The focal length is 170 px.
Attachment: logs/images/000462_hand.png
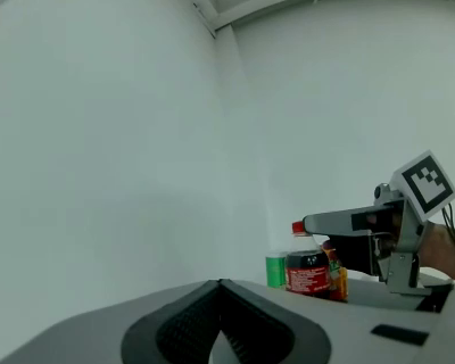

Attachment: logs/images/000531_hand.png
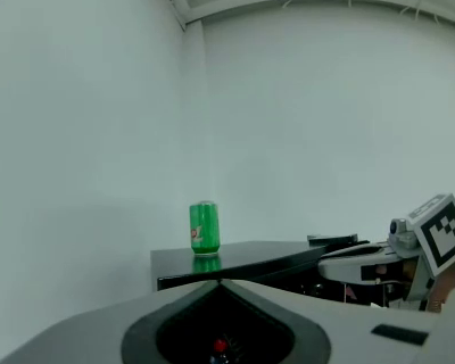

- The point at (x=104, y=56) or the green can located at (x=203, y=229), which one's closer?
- The green can located at (x=203, y=229).
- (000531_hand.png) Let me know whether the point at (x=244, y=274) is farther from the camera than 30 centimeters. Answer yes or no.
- No.
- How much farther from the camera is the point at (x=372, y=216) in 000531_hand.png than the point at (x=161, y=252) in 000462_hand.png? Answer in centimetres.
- 31.8 centimeters.
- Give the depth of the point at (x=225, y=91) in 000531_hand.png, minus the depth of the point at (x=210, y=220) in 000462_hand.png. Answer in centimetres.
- 38.2 centimeters.
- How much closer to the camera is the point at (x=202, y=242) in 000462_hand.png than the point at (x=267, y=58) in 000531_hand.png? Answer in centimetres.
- 46.2 centimeters.
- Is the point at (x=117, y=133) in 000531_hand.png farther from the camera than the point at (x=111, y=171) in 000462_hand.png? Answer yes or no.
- Yes.
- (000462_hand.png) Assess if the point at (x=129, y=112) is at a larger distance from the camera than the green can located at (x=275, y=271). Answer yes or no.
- Yes.
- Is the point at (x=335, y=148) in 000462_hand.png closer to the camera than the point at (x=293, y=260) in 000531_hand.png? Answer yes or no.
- No.
